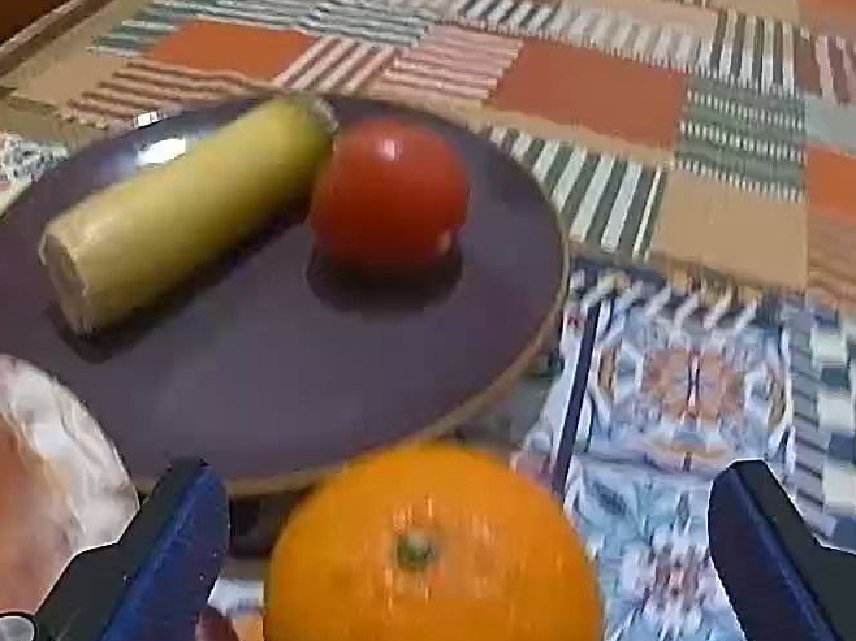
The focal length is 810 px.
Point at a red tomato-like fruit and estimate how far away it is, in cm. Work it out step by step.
Pixel: (389, 195)
Endpoints: (366, 272), (416, 124)
Apparent size = √((416 − 366)² + (272 − 124)²) = 156 px
Physical size ≈ 4.8 cm
Distance = focal length × physical size / apparent size = 810 × 4.8 / 156 = 24.9 cm
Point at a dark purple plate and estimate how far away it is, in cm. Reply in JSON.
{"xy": [273, 366], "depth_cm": 22.5}
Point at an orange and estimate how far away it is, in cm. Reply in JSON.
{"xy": [432, 601], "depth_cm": 12.7}
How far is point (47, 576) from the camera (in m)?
0.132
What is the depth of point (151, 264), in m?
0.230
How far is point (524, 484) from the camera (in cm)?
14.8
